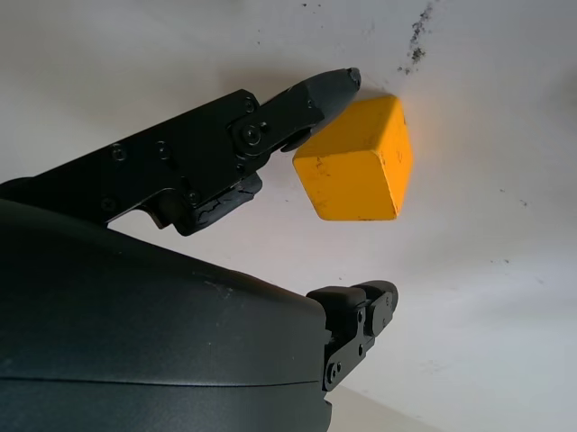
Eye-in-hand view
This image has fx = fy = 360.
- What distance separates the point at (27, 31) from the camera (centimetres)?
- 26.6 cm
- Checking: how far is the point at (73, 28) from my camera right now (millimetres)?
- 248 mm
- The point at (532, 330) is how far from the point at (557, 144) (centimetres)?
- 19.1 cm
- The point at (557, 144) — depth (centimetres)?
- 17.9 cm
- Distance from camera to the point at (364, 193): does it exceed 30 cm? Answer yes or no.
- No
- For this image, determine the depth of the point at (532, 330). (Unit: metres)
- 0.298 m
